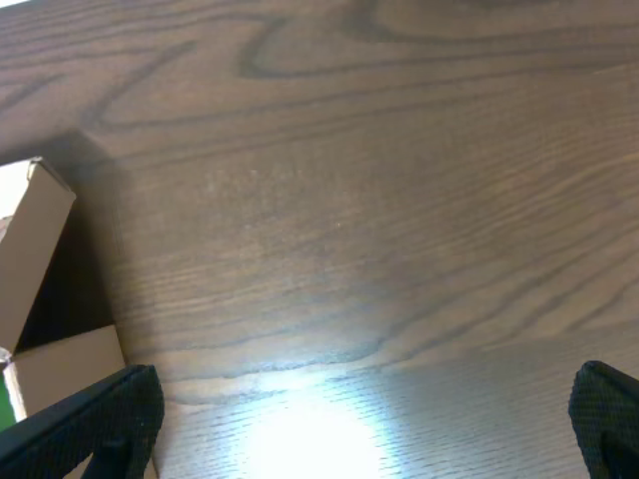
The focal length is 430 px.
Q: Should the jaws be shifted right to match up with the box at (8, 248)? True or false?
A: false
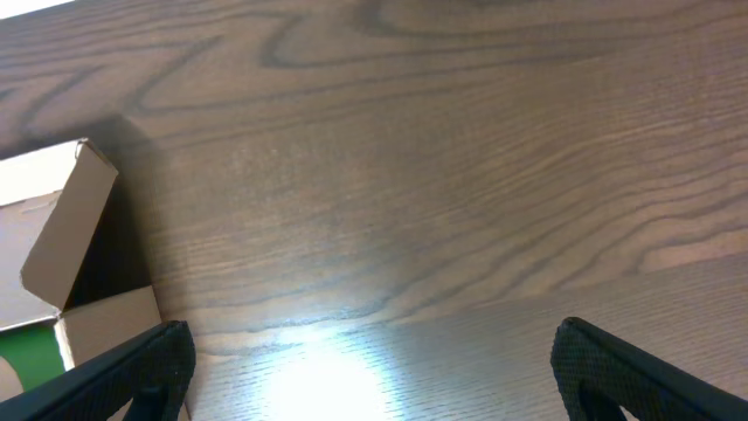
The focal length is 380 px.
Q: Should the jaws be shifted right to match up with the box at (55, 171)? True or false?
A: false
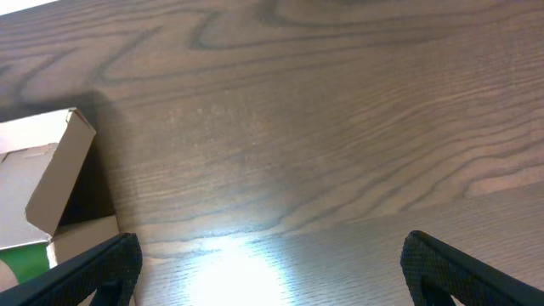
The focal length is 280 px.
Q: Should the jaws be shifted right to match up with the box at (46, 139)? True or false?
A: false
